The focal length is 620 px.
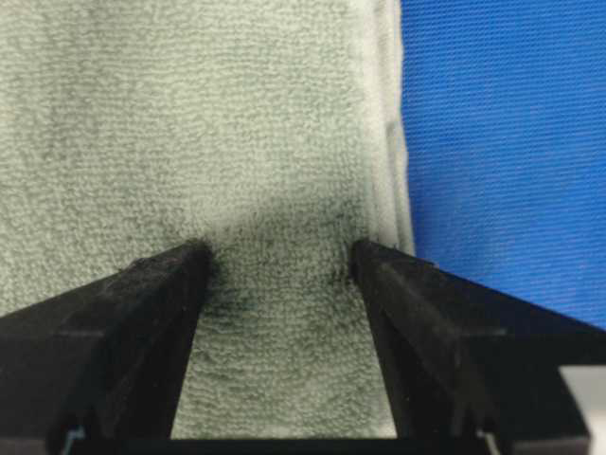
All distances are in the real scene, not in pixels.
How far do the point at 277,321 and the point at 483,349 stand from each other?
0.077 m

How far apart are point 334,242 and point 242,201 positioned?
0.99 inches

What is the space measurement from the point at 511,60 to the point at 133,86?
9.8 centimetres

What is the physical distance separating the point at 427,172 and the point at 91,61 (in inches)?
3.54

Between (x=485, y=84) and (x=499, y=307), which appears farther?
(x=485, y=84)

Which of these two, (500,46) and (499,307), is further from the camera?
(500,46)

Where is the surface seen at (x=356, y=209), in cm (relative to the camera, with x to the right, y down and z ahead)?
(1.4, -0.7, 15.4)

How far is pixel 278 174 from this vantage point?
153mm

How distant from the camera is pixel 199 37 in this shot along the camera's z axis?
152mm

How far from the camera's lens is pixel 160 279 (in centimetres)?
11.8

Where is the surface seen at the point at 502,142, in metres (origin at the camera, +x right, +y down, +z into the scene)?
(0.054, -0.025, 0.163)

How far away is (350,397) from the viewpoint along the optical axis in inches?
6.13

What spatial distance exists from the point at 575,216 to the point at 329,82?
0.075 metres

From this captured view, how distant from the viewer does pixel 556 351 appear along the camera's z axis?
8.1cm

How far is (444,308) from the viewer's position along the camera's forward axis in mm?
100

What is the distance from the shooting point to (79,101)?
0.152 meters

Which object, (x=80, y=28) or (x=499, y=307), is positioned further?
(x=80, y=28)

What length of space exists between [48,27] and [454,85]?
10.4 cm

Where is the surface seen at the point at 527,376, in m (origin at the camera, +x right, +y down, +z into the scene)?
(0.029, 0.018, 0.078)

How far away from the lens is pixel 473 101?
16.2 centimetres

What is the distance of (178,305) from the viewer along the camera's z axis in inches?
4.71
